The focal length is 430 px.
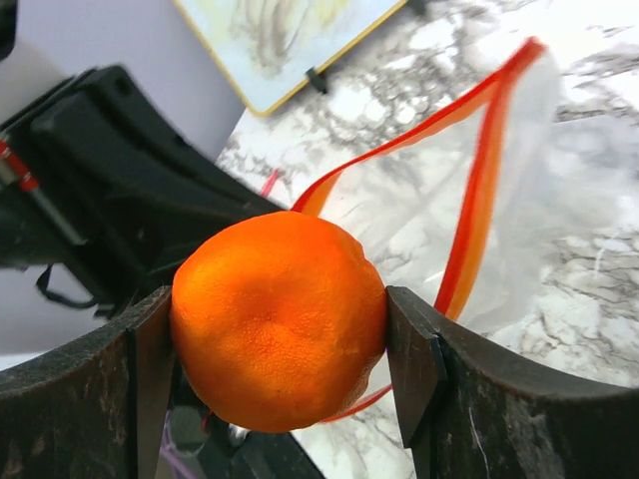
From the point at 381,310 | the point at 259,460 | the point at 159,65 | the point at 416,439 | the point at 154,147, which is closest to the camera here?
the point at 416,439

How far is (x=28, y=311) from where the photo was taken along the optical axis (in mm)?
651

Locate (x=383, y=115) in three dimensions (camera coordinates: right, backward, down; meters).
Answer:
(0.074, -0.504, -0.144)

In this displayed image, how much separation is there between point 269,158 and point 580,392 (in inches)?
23.02

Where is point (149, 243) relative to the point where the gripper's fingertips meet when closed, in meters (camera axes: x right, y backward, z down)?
(-0.062, -0.036, -0.017)

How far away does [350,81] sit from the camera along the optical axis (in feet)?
1.815

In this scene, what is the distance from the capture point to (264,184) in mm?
604

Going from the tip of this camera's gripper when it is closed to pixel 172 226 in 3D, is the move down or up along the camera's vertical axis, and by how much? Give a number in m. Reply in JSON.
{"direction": "up", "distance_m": 0.025}

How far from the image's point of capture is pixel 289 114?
2.011 ft

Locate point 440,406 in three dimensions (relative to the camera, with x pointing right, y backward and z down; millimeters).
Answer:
(26, -94, 36)

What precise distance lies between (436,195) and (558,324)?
16.1 centimetres

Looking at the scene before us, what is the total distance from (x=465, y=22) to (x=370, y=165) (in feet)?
0.595

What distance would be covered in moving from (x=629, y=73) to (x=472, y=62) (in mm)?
141

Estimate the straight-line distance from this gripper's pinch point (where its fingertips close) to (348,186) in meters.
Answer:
0.370

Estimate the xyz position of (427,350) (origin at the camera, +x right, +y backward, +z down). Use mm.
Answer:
(25, -99, 25)

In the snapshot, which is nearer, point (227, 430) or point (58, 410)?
point (58, 410)

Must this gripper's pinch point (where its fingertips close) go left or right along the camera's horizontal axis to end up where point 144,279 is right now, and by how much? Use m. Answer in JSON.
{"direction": "left", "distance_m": 0.065}

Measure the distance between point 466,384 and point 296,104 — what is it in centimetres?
57.4

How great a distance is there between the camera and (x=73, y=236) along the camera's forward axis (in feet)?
0.540

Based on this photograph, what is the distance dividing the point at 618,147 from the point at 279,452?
42.7 centimetres

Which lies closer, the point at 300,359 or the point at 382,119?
the point at 300,359

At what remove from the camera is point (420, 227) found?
1.426 feet

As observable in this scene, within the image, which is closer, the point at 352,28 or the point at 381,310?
the point at 381,310

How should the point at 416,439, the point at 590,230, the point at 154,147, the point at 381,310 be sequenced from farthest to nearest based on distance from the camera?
the point at 590,230
the point at 154,147
the point at 381,310
the point at 416,439

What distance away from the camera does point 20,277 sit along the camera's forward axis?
623 mm

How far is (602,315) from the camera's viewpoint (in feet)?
1.056

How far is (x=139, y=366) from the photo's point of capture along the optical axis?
0.104m
